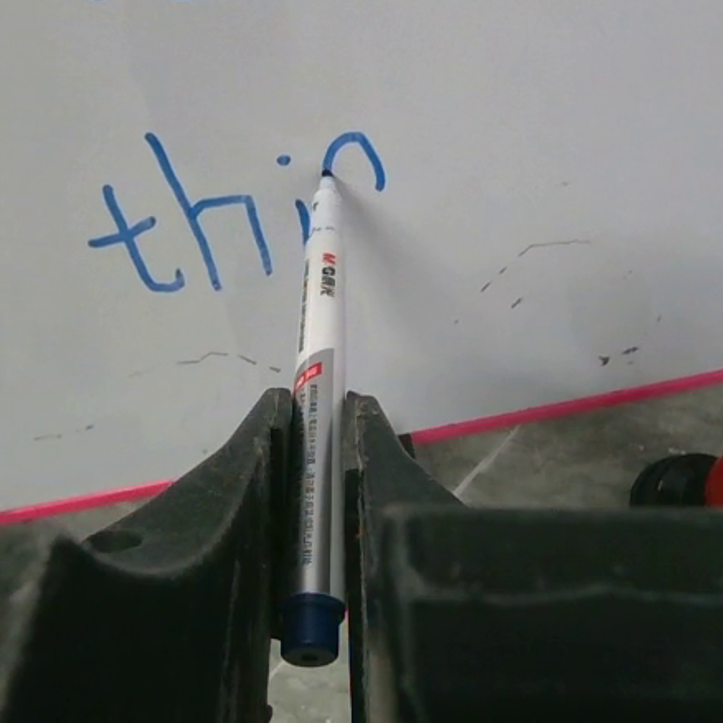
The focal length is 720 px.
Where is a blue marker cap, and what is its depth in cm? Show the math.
Location: (312, 611)
Edges: (310, 666), (314, 594)
Size in pixels = sqrt((314 - 310)**2 + (666 - 594)**2) = 72 px
Actual size ~ 1.1 cm
Distance = focal length * actual size / size in pixels = 720 * 1.1 / 72 = 11.0 cm
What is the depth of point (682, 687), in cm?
3.0
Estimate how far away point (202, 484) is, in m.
0.099
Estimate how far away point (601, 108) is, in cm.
20.0
